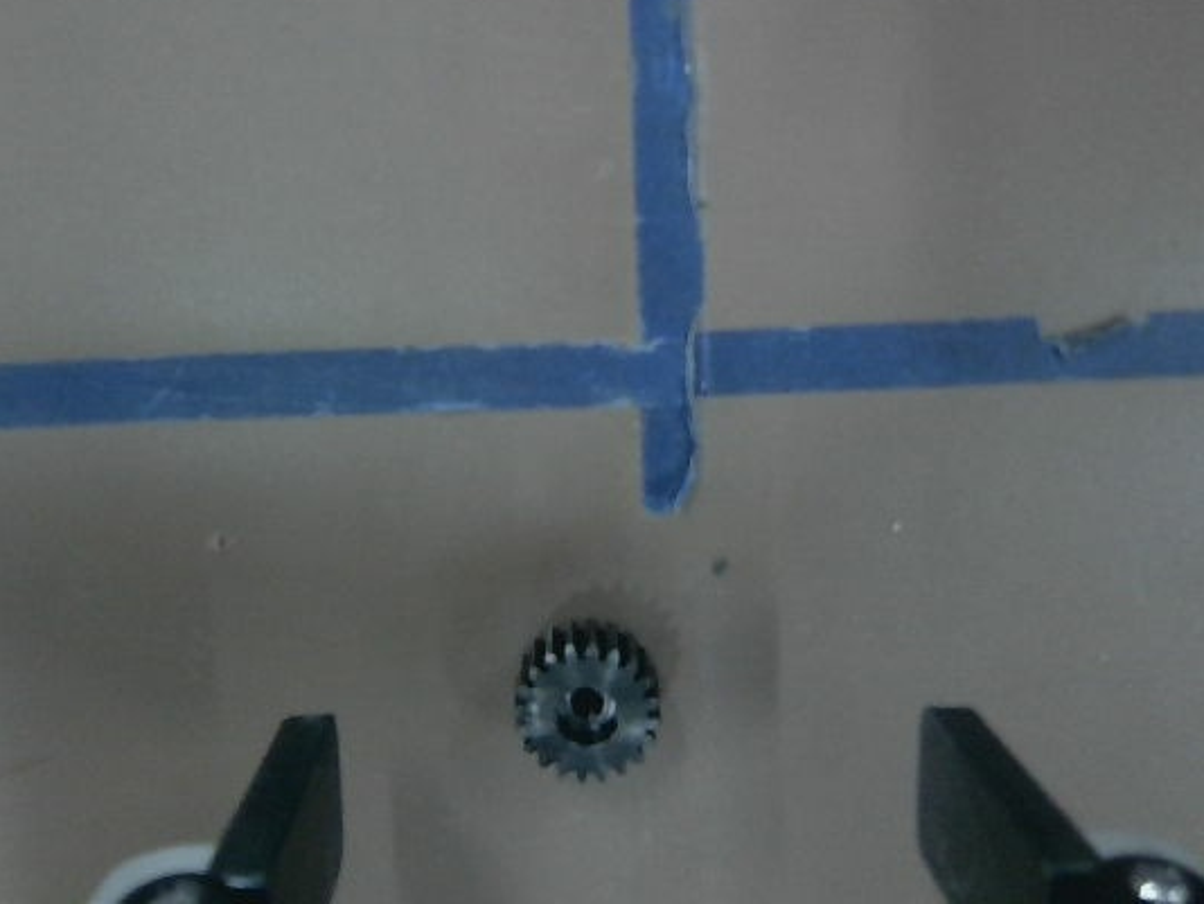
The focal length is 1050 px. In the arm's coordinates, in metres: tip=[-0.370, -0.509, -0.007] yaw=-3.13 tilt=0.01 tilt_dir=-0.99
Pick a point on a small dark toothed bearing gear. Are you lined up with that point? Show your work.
Small dark toothed bearing gear: pixel (585, 704)
Going straight down, the gripper lands at: (623, 741)
Offset right in the picture ≈ -0.006 m
Offset up in the picture ≈ 0.006 m
Picture right, in the arm's axes = (cos(yaw), sin(yaw)) = (cos(-3.13), sin(-3.13)) = (-1.000, -0.012)
Picture up, in the arm's axes = (-sin(yaw), cos(yaw)) = (0.012, -1.000)
Move = offset right · picture right + offset up · picture up = -0.006 · (-1.000, -0.012) + 0.006 · (0.012, -1.000) = (0.006, -0.006) m
Goal = tip + move = (-0.370, -0.509) + (0.006, -0.006) = (-0.364, -0.515) m
Length of the move = √(0.006² + (-0.006)²) = 0.008 m
Lined up (within 0.02 m)? 0.008 < 0.02, so yes
